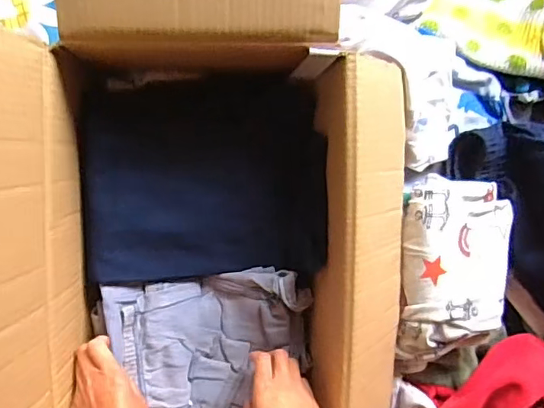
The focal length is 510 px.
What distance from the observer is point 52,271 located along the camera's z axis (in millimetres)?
491

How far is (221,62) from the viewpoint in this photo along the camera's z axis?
50.3 centimetres

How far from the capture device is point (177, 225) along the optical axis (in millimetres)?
601

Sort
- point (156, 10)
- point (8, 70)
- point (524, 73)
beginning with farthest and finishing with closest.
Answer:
point (524, 73), point (156, 10), point (8, 70)

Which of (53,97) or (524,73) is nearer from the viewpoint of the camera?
(53,97)

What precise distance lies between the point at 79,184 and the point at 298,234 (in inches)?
10.30

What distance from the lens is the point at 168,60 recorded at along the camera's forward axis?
0.495 meters

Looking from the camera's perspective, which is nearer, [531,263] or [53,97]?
[53,97]

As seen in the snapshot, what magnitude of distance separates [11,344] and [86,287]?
0.548ft

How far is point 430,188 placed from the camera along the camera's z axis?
61.4cm

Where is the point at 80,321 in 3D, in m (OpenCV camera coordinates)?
(-0.218, 0.134, 0.571)

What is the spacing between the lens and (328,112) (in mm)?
558

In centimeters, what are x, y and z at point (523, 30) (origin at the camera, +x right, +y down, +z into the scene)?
(32.0, -22.1, 67.5)

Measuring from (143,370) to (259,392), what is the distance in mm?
150

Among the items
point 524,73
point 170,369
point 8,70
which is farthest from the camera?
point 524,73

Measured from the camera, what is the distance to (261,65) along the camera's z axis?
50.9 centimetres

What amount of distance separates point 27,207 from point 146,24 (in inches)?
7.78

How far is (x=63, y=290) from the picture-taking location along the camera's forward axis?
0.523 metres

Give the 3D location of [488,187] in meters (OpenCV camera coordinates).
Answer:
(0.255, -0.019, 0.617)

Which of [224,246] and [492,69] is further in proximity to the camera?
[492,69]

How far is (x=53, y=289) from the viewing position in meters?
0.495

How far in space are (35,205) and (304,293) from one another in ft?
1.060

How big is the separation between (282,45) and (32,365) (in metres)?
0.382
